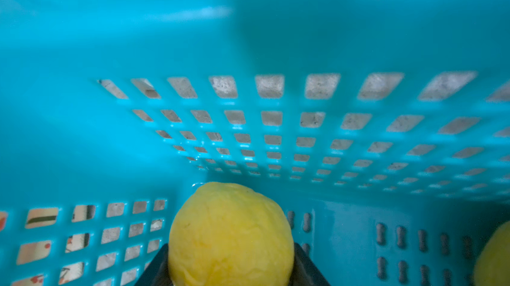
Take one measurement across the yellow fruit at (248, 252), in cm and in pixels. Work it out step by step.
True size ≈ 4.8 cm
Opposite edges: (169, 249), (293, 255)
Apparent size = sqrt((293 - 169)^2 + (255 - 249)^2) = 124 px
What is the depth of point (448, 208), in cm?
9.7
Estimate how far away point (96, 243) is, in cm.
8.7
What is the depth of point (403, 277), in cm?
9.9
